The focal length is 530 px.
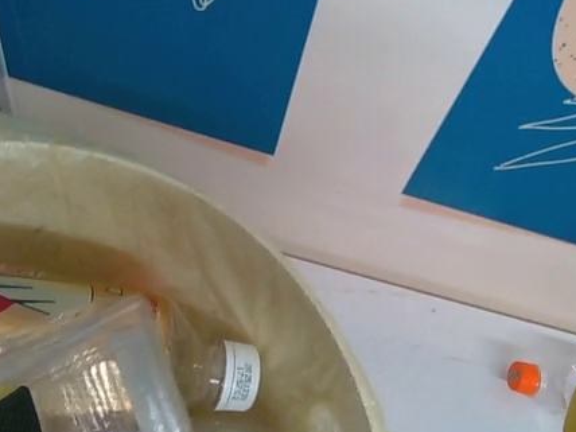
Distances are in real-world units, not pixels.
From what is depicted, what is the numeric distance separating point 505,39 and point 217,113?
236mm

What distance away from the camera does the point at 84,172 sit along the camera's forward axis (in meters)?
0.227

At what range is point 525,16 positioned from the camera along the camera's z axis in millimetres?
349

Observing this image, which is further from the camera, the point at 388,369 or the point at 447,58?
the point at 388,369

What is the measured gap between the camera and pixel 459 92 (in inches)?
15.84

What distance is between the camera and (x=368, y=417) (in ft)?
0.594

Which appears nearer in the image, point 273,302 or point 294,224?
point 273,302

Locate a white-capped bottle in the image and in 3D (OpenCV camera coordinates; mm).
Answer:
(230, 377), at (-24, 69, 225)

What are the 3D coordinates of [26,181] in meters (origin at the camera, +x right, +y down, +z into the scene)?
(-0.112, -0.015, 0.225)

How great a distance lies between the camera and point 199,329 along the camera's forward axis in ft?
0.815

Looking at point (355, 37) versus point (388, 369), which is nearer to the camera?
point (355, 37)

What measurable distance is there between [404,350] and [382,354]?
2.5 cm

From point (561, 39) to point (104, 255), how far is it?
0.325 meters

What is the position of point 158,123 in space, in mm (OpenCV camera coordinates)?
(-118, -85, 482)

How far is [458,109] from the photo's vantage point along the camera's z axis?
41.4 centimetres

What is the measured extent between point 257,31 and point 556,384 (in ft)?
1.525

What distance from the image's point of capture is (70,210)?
23.5cm

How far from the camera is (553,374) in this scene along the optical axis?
557 mm
